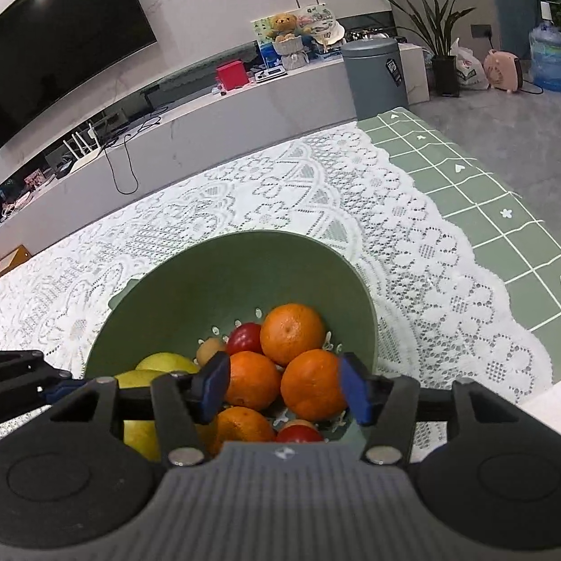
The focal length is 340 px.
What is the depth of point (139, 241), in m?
0.46
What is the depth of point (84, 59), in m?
1.16
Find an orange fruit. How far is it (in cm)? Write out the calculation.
Position in the image: (292, 329)
Endpoints: (261, 346), (320, 316)
Size in pixels = √((320 - 261)² + (346 - 316)²) = 66 px
True size ≈ 4.6 cm
Distance = focal length × true size / size in pixels = 340 × 4.6 / 66 = 23.7 cm
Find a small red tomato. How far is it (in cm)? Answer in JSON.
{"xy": [297, 434], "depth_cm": 17.0}
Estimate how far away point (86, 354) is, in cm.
33.1
